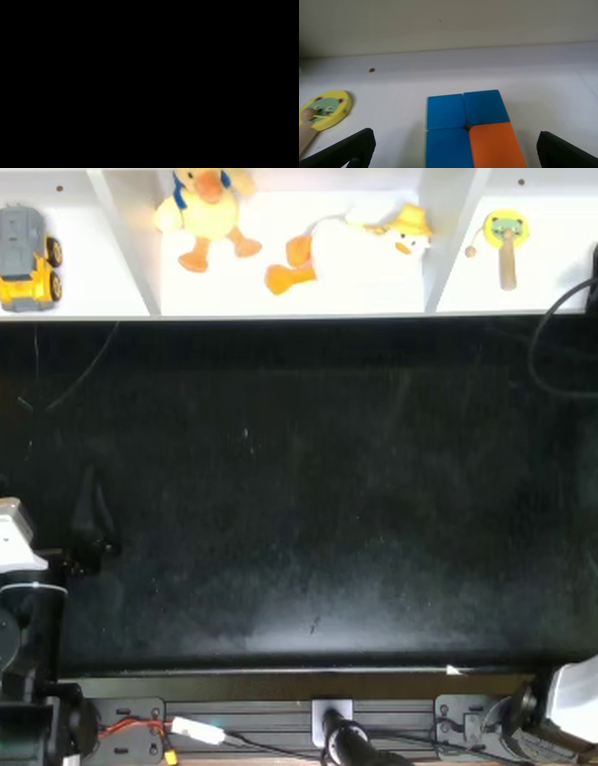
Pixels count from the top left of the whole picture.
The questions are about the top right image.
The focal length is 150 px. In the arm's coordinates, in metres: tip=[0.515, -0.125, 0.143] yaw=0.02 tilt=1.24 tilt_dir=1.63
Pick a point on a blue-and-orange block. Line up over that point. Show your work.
Blue-and-orange block: at (469, 128)
Where the gripper would land: (448, 139)
Offset right in the picture: about 0.013 m
Offset up in the picture: about 0.004 m
Picture right, in the arm's axes = (cos(yaw), sin(yaw)) = (cos(0.02), sin(0.02)) = (1.000, 0.020)
Picture up, in the arm's axes = (-sin(yaw), cos(yaw)) = (-0.020, 1.000)
Move = offset right * picture right + offset up * picture up = 0.013 * (1.000, 0.020) + 0.004 * (-0.020, 1.000) = (0.013, 0.004) m
Goal = tip + move = (0.515, -0.125) + (0.013, 0.004) = (0.528, -0.121) m
Distance to move = sqrt(0.013^2 + 0.004^2) = 0.014 m
Lined up to begin with (within 0.02 m)? 0.014 < 0.02, so yes
